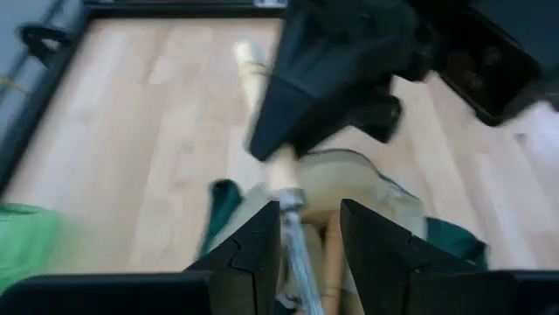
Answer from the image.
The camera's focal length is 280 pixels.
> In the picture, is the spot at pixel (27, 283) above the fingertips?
no
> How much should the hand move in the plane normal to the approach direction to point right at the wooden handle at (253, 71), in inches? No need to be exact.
left 1in, then up 2in
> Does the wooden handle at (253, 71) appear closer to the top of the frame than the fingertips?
yes
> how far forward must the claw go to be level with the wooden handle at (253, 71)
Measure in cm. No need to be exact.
6cm
